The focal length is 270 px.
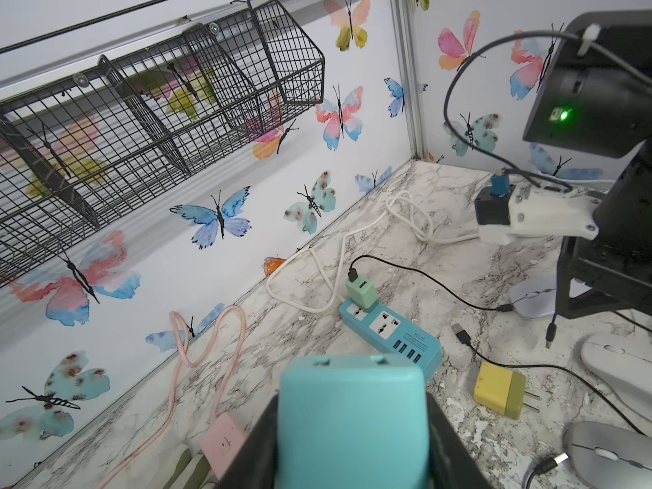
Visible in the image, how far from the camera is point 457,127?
69.9cm

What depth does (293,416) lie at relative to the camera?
69mm

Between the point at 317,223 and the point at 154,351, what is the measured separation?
0.407 m

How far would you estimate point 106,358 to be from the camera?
491mm

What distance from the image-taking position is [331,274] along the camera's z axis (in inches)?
21.14

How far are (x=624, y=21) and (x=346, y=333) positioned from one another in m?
0.400

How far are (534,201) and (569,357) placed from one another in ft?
0.696

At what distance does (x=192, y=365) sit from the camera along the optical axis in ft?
1.553

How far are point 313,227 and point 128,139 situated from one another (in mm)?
374

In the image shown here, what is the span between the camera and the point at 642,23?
0.401 ft

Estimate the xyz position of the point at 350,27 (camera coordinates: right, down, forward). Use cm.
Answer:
(5.3, -42.0, 57.3)

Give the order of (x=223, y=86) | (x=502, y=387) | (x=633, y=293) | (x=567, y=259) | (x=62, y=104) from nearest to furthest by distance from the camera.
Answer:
(x=633, y=293)
(x=567, y=259)
(x=502, y=387)
(x=62, y=104)
(x=223, y=86)

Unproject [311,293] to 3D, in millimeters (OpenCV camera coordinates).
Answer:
(-26, 87, 518)

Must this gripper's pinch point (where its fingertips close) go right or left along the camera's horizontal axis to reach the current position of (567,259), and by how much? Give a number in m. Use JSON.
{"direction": "right", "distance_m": 0.180}

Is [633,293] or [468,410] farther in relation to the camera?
[468,410]

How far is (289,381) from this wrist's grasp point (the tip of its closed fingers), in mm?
34

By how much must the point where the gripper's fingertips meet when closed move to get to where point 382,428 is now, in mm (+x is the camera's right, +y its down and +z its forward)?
(7, -9, -28)

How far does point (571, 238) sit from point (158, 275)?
1.884 feet

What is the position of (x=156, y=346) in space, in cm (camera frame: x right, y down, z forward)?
(-31.4, 17.9, 53.2)

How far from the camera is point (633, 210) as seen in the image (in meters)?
0.165

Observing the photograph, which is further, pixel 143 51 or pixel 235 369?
pixel 235 369

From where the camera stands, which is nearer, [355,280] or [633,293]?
[633,293]

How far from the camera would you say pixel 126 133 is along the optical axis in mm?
406

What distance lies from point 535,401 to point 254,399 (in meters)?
0.355

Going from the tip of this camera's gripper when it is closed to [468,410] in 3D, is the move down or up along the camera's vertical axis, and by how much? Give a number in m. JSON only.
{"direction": "down", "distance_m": 0.127}

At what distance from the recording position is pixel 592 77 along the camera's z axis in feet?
0.440

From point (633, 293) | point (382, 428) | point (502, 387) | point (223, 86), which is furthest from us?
point (223, 86)
